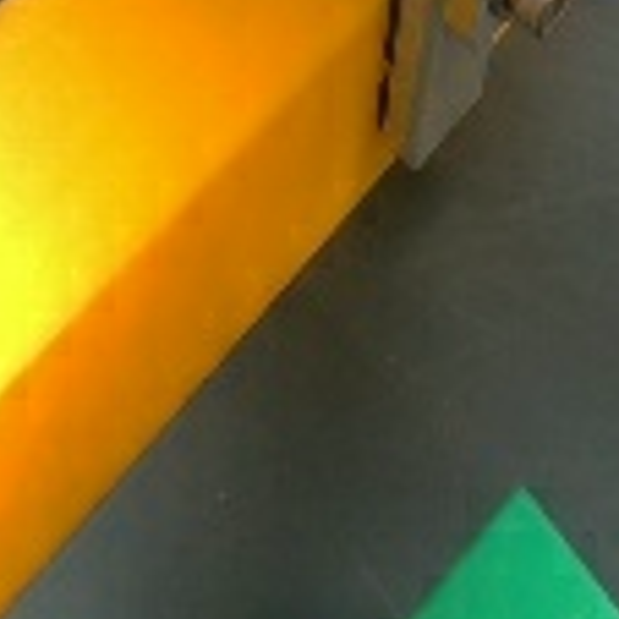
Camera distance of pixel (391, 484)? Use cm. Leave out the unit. 12.9
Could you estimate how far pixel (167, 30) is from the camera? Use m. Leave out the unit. 0.111
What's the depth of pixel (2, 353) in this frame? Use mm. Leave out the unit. 92
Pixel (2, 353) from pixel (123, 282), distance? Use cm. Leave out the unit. 1.5
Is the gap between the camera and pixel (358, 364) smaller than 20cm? Yes.
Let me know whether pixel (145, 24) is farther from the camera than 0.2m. No.
